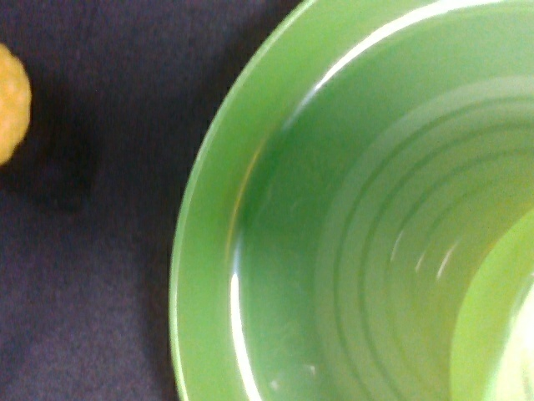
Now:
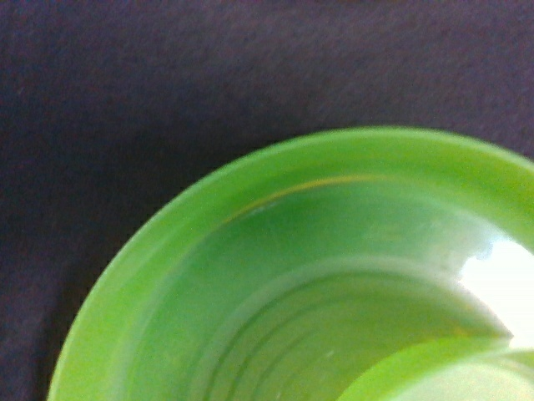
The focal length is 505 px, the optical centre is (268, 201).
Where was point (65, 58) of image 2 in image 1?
out of view
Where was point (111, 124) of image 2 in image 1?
out of view
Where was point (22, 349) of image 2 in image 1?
[143, 148]
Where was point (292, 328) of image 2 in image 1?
[453, 156]
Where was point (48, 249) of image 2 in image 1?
[185, 38]
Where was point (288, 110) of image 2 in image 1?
out of view
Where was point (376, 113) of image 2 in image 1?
out of view
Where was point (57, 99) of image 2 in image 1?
out of view
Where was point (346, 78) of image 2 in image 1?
out of view
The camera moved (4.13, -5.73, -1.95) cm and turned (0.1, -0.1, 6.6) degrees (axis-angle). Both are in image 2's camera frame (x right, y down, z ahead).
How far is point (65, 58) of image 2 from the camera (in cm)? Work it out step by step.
Match in image 1: out of view, so can't triangulate
Depth by eye ≈ 16.1 cm
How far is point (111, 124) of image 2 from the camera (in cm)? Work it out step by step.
Match in image 1: out of view, so can't triangulate
Depth by eye ≈ 16.1 cm
